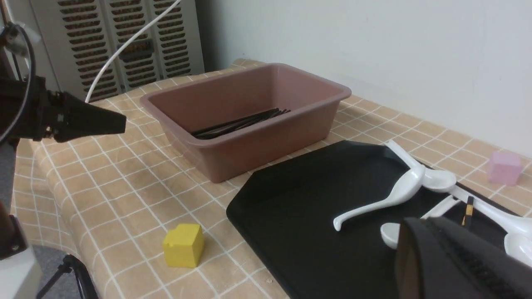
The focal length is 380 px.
From the image, the width of the yellow cube is estimated at 1.9 in.
Between the tray at [299, 207] and the yellow cube at [184, 245], the distance is 6.7 in.
Between the tray and the yellow cube, the one more in the foreground is the yellow cube.
